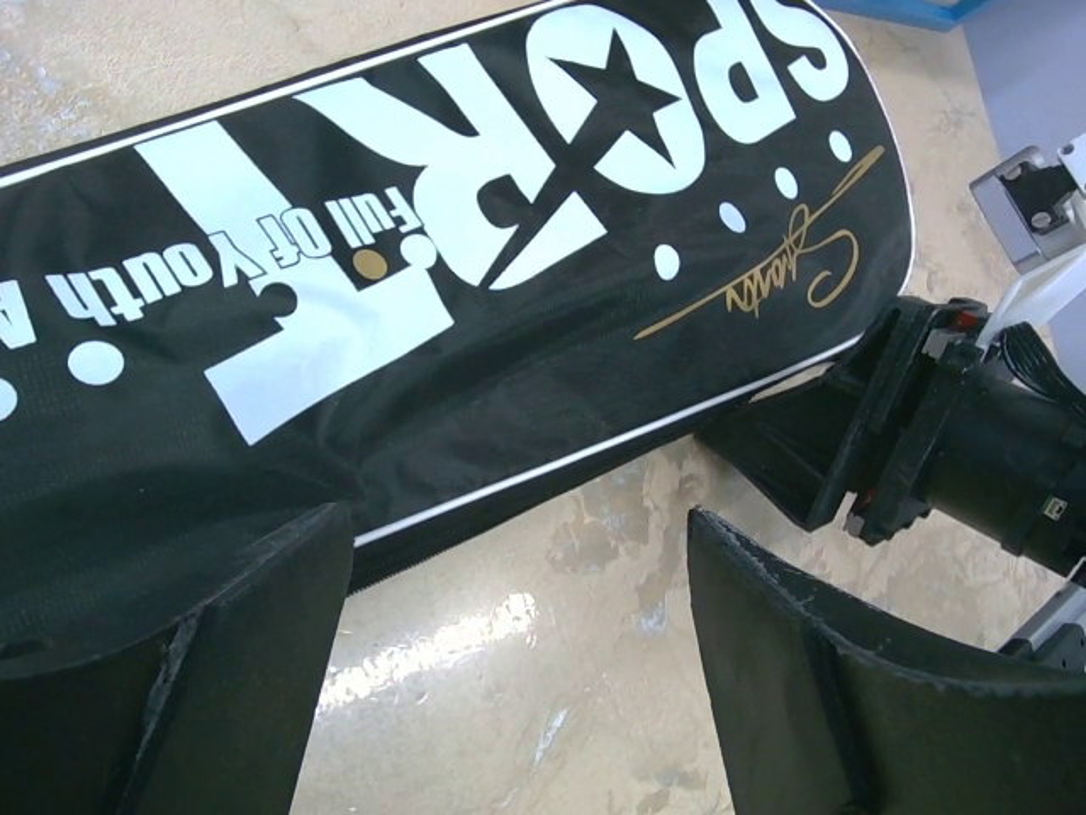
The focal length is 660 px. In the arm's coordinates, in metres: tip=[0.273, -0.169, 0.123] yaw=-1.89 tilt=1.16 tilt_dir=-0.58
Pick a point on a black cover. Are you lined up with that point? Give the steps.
Black cover: at (419, 281)
Going straight down, the gripper lands at: (386, 541)
Offset right in the image ≈ 0.001 m
Offset up in the image ≈ 0.088 m
Image right, in the arm's axes = (cos(yaw), sin(yaw)) = (cos(-1.89), sin(-1.89)) = (-0.314, -0.949)
Image up, in the arm's axes = (-sin(yaw), cos(yaw)) = (0.949, -0.314)
Move = offset right × image right + offset up × image up = 0.001 × (-0.314, -0.949) + 0.088 × (0.949, -0.314) = (0.083, -0.029) m
Goal = tip + move = (0.273, -0.169) + (0.083, -0.029) = (0.356, -0.198) m
Length of the move = √(0.083² + (-0.029)²) = 0.088 m
Lined up (within 0.02 m)? 0.088 ≥ 0.02, so no
